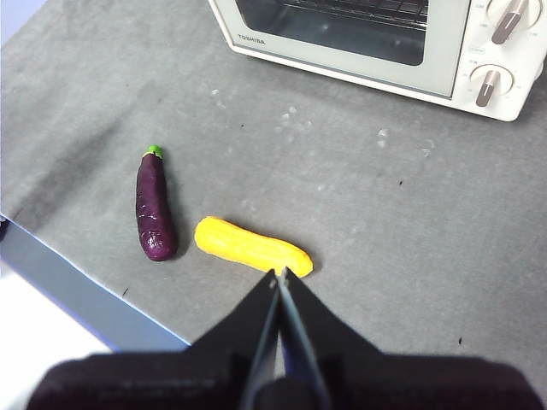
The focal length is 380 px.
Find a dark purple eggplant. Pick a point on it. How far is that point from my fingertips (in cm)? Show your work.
Where the fingertips would meet: at (280, 278), depth: about 13.4 cm
Dark purple eggplant: at (155, 222), depth: about 42.7 cm
Forward = object depth - fingertip depth = 42.7 - 13.4 = 29.3 cm
Right of the fingertips: about -13.8 cm
Down from the fingertips: about -0.5 cm
Total distance = sqrt(forward^2 + right^2 + down^2) = sqrt(29.3^2 + (-13.8)^2 + (-0.5)^2) = 32.4 cm
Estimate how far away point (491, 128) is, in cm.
42.2
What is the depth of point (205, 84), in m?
0.557
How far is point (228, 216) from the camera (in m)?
0.453
